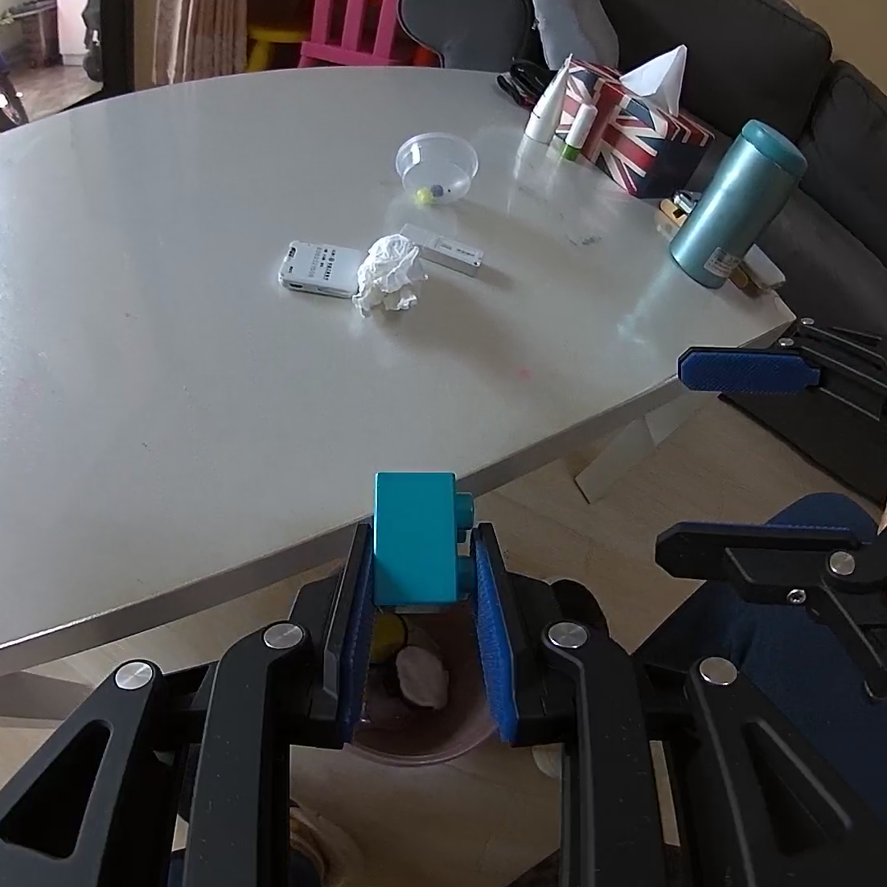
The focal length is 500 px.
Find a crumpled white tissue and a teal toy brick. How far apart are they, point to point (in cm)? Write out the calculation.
Crumpled white tissue: at (391, 273), depth ≈ 26.3 cm
Teal toy brick: at (416, 548), depth ≈ 11.1 cm
Offset in the image plane ≈ 11.2 cm
Depth offset = 26.3 − 11.1 = 15.2 cm
Distance = √(offset in the image plane² + depth offset²) = √(11.2² + 15.2²) = 18.9 cm
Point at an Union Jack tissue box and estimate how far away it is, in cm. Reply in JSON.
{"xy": [636, 134], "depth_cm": 41.9}
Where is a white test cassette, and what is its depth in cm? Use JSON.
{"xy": [447, 251], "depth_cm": 31.1}
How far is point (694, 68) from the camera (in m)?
0.85
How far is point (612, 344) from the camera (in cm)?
31.4
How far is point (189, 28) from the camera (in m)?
0.92
